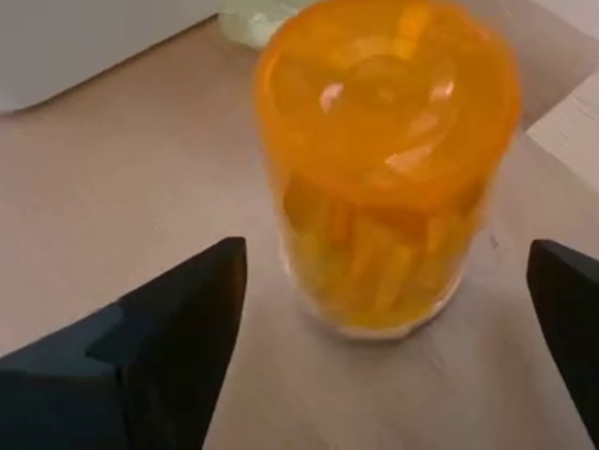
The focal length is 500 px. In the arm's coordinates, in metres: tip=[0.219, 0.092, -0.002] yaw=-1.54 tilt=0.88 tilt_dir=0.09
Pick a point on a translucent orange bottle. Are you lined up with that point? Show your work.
Translucent orange bottle: pixel (385, 158)
Going straight down, the gripper lands at: (394, 257)
Error right in the picture ~ -0.002 m
Error up in the picture ~ -0.002 m
Picture right, in the arm's axes = (cos(yaw), sin(yaw)) = (cos(-1.54), sin(-1.54)) = (0.031, -1.000)
Picture up, in the arm's axes = (-sin(yaw), cos(yaw)) = (1.000, 0.031)
Move = error right * picture right + error up * picture up = -0.002 * (0.031, -1.000) + (-0.002) * (1.000, 0.031) = (-0.002, 0.002) m
Target = tip + move = (0.219, 0.092) + (-0.002, 0.002) = (0.217, 0.094) m
Length of the move = sqrt((-0.002)**2 + 0.002**2) = 0.003 m
Lined up (within 0.02 m)? 0.003 < 0.02, so yes
